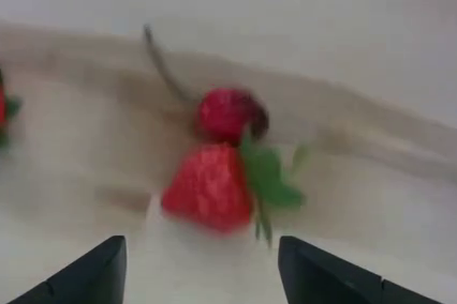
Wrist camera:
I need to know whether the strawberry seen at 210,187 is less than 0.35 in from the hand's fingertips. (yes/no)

no

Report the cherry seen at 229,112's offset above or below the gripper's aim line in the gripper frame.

0.04 m up

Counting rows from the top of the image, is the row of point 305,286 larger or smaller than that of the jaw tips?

larger

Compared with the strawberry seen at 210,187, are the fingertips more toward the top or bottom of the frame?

bottom

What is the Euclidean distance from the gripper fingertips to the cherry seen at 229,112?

0.05 m

